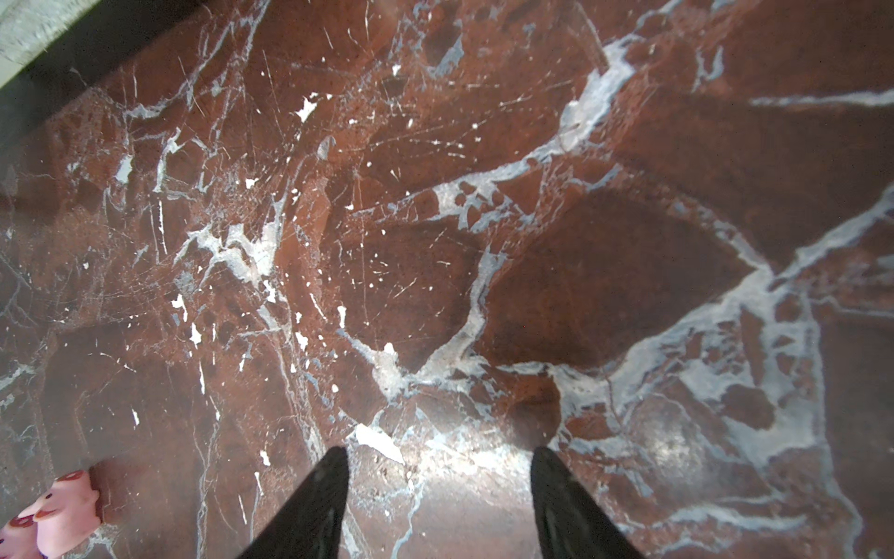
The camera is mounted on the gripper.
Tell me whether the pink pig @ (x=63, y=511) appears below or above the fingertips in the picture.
The pink pig @ (x=63, y=511) appears below the fingertips in the picture.
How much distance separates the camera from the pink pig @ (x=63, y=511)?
212 millimetres, roughly.
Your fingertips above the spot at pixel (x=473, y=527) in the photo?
Yes.
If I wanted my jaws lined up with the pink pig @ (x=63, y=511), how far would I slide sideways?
Approximately 249 millimetres left.
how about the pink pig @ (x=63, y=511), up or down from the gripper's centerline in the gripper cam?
Head down to aim at the pink pig @ (x=63, y=511).
